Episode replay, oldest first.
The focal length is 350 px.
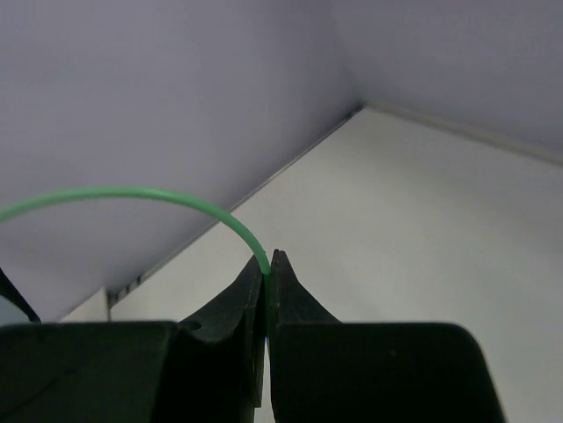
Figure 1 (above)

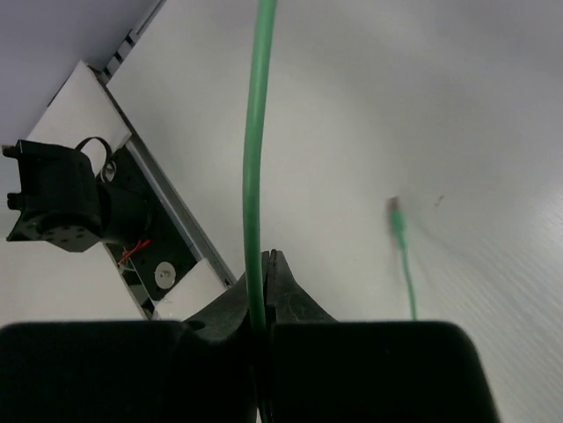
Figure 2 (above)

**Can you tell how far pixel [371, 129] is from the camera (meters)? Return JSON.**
{"answer_m": 0.303}

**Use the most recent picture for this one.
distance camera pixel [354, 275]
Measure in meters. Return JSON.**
{"answer_m": 0.293}

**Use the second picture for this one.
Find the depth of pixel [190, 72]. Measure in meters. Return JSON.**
{"answer_m": 0.413}

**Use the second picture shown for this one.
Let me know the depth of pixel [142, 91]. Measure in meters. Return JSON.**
{"answer_m": 0.448}

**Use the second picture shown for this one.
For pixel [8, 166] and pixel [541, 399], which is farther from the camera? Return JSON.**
{"answer": "pixel [8, 166]"}

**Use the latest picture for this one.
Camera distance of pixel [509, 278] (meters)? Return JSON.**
{"answer_m": 0.243}

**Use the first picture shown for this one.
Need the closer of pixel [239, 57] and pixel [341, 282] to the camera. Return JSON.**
{"answer": "pixel [341, 282]"}

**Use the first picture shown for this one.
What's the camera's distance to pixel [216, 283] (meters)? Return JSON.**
{"answer_m": 0.607}

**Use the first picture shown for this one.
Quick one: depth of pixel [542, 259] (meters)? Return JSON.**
{"answer_m": 0.391}

